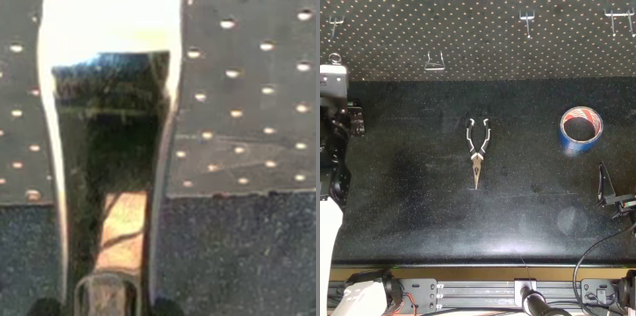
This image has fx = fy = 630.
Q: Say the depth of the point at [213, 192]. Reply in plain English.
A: 316 mm or so.
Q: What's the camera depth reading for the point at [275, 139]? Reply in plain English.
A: Estimated at 278 mm.
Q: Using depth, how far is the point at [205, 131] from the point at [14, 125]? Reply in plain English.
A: Best guess: 83 mm.
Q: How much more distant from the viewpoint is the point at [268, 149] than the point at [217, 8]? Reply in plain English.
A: Estimated 70 mm.
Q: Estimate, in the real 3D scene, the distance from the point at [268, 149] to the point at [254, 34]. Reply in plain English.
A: roughly 73 mm
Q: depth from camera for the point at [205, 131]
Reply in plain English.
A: Somewhere near 273 mm.
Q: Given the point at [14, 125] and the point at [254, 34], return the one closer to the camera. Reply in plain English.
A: Should be the point at [254, 34].
